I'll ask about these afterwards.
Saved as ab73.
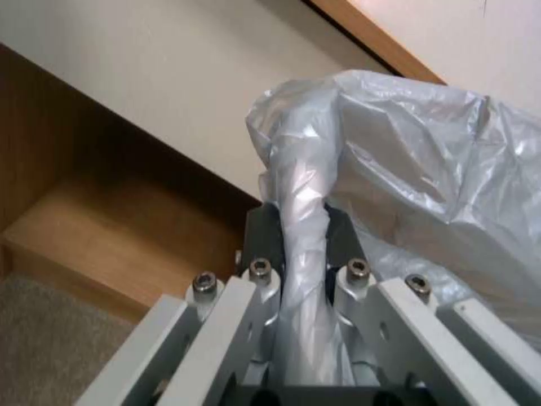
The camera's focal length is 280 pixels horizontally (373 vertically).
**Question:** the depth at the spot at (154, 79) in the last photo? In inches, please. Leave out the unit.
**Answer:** 9.0

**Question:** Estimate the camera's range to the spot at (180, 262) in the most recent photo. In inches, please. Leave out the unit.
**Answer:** 17.6

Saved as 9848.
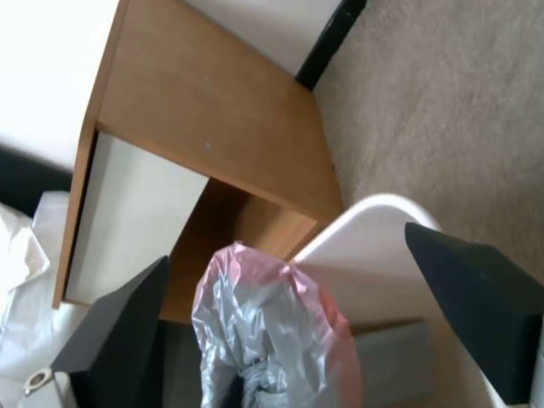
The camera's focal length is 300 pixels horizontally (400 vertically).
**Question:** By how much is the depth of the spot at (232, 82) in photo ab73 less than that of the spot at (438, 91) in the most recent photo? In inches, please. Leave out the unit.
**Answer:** 9.6

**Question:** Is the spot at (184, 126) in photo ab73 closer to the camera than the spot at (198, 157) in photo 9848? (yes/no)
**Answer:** yes

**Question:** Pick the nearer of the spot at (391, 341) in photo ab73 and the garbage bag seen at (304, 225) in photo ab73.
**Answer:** spot at (391, 341) in photo ab73

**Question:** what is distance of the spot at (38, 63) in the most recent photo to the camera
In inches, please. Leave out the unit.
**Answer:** 24.1

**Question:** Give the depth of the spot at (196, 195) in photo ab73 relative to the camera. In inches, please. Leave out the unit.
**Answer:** 21.6

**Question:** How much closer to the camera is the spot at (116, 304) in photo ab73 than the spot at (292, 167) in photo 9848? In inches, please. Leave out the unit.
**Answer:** 6.0

